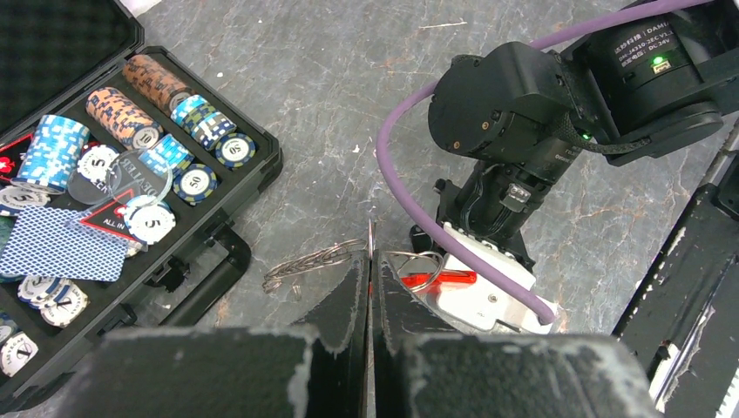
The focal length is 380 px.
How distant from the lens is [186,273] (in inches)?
14.27

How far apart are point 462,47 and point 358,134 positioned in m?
0.198

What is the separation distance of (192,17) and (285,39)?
0.131 metres

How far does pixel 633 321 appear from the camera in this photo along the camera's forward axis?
0.409 meters

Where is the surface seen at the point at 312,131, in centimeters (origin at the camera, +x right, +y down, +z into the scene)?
(-7.7, -9.5, 45.9)

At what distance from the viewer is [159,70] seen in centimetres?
39.6

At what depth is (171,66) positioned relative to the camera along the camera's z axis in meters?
0.417

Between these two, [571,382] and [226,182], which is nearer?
[571,382]

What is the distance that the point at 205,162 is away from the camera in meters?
0.379

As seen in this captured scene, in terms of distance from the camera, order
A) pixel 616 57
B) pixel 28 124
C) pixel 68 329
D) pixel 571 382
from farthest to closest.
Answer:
pixel 28 124
pixel 68 329
pixel 616 57
pixel 571 382

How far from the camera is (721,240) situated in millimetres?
443

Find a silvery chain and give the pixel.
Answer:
(309, 262)

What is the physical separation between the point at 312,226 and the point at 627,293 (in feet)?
1.181

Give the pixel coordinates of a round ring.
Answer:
(421, 267)

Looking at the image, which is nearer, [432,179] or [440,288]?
[440,288]

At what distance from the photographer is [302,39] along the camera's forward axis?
0.503 meters

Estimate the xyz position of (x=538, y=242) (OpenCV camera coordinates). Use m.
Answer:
(0.187, 0.037, 0.431)

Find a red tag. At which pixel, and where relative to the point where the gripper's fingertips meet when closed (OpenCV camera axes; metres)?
[451,279], offset (0.049, 0.024, 0.085)

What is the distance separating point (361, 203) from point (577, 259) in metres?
0.255

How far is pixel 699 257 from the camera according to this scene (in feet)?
1.427
